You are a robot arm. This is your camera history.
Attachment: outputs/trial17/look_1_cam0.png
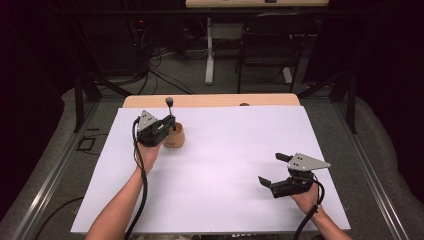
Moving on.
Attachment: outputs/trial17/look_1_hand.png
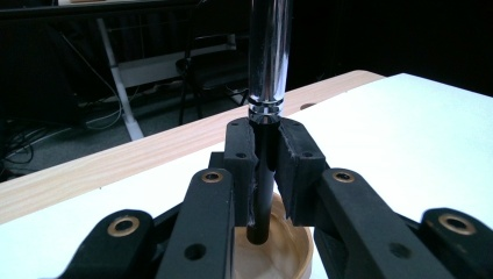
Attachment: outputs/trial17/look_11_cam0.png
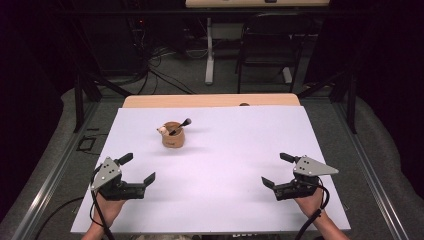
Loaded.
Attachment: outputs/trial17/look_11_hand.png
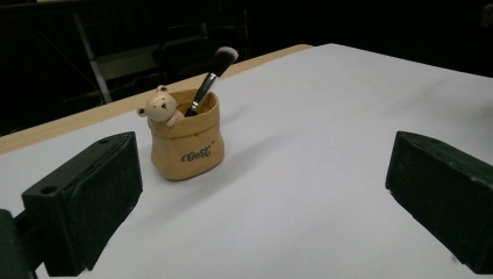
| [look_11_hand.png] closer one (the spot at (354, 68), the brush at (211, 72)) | The brush at (211, 72). |
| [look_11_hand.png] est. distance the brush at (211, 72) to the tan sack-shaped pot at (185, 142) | 83 mm. |
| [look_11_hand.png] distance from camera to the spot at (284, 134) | 350 mm. |
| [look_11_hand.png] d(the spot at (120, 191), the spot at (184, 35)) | 1844 mm. |
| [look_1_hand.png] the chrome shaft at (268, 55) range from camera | 85 mm. |
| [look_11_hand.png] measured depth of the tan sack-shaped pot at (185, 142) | 254 mm. |
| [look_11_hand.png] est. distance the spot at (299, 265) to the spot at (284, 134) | 184 mm. |
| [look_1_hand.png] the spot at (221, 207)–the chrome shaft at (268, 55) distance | 52 mm. |
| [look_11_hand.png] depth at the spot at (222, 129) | 364 mm. |
